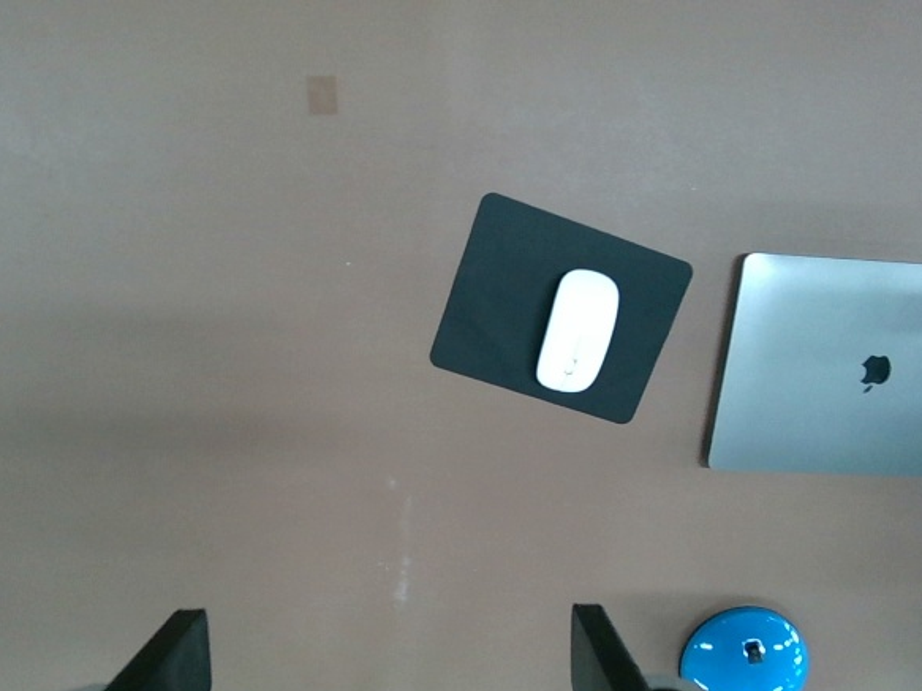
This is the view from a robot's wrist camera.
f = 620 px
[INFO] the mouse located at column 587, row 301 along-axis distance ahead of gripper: 15 in
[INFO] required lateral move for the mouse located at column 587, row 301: right
